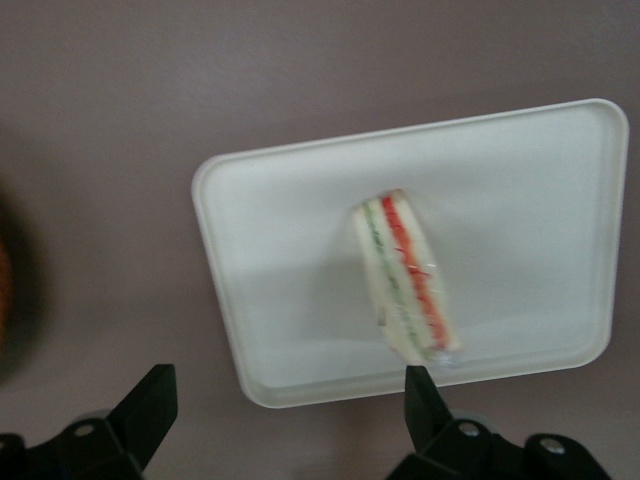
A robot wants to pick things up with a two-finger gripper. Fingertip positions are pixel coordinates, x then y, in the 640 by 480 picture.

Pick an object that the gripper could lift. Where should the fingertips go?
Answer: [[374, 350], [463, 296]]

